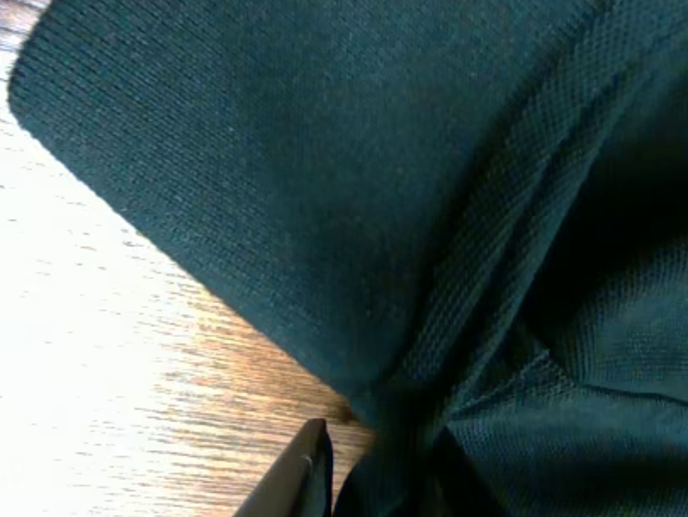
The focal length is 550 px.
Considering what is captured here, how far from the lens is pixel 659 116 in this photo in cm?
9.3

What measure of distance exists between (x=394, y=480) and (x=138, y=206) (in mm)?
60

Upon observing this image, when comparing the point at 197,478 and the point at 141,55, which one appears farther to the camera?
the point at 197,478

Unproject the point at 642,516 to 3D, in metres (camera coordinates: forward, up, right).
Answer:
(0.123, -0.060, 0.069)

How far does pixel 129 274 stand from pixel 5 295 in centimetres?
1.9

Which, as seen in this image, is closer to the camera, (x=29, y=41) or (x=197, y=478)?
(x=29, y=41)

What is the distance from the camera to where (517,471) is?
117mm

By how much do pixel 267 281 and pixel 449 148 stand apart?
37mm

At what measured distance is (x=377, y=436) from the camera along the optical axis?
4.15 inches

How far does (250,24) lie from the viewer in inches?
3.01

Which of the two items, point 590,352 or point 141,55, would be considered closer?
point 141,55

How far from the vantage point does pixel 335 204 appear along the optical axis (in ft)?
0.294

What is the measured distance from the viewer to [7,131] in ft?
0.265

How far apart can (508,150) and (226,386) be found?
0.210ft

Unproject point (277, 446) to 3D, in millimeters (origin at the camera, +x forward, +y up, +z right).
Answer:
(107, -36, -13)

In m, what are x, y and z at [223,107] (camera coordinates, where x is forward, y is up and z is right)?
(0.081, 0.022, -0.017)

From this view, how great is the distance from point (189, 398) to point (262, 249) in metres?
0.032

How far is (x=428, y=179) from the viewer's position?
89 mm

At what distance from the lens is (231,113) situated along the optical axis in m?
0.081

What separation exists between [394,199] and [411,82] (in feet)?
0.061

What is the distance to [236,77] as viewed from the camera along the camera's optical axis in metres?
0.079
